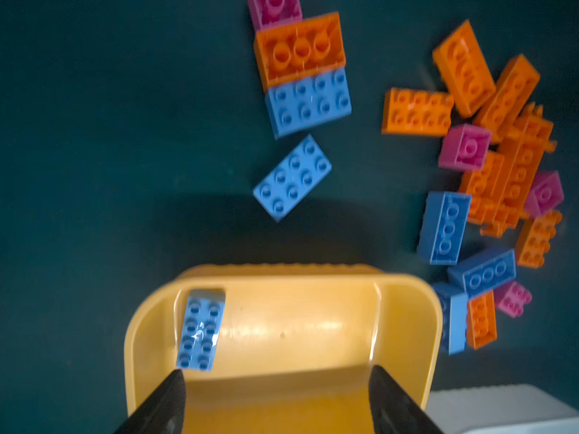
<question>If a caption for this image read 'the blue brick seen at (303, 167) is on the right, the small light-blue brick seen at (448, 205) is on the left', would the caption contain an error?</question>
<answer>yes</answer>
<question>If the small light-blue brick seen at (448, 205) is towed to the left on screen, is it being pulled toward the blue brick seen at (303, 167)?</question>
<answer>yes</answer>
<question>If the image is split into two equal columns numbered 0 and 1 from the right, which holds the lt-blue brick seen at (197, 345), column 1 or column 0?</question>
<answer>column 1</answer>
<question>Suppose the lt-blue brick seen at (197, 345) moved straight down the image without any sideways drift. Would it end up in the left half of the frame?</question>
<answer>yes</answer>
